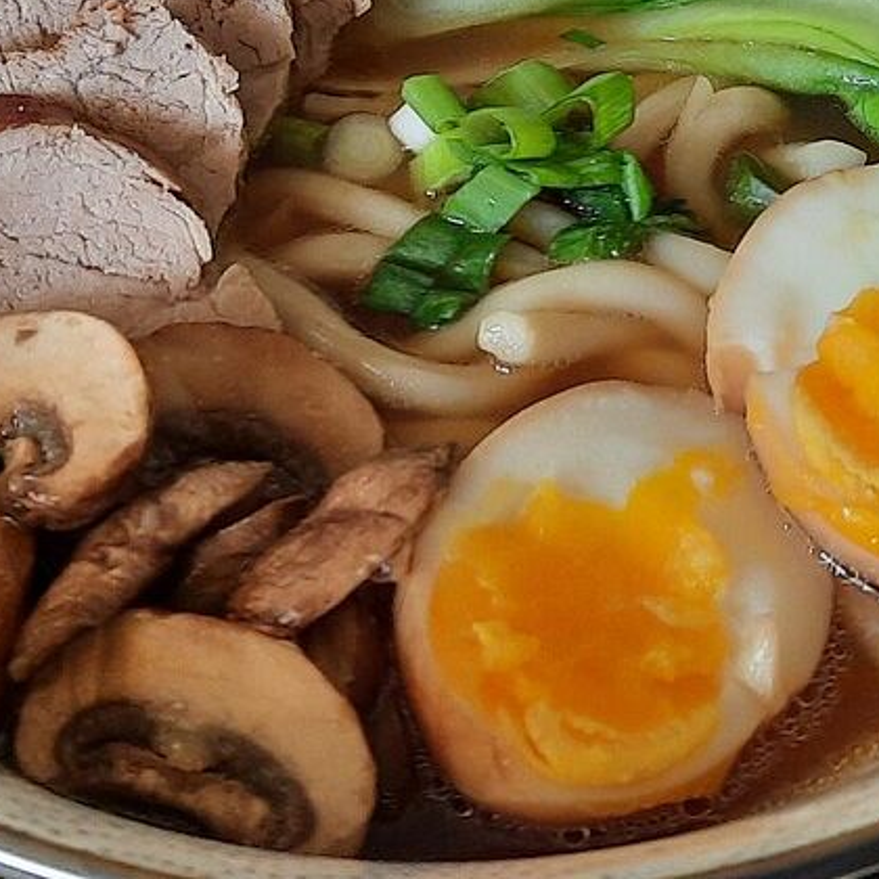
<question>Distance of pixel (494, 333) from the lens, in cm? No need to be exact.</question>
<answer>32 centimetres.</answer>
<question>What's the camera depth reading for pixel (607, 482), in cm? No need to be exact.</question>
<answer>28 centimetres.</answer>
<question>What distance is pixel (731, 421) from the camera at, in cm? No need to be exact.</question>
<answer>30 centimetres.</answer>
<question>I need the actual distance from the soft-boiled egg half at (605, 607) to the pork slice at (51, 9), not the on-screen one. Report lengths in cm. No need to be exact.</question>
<answer>10 centimetres.</answer>
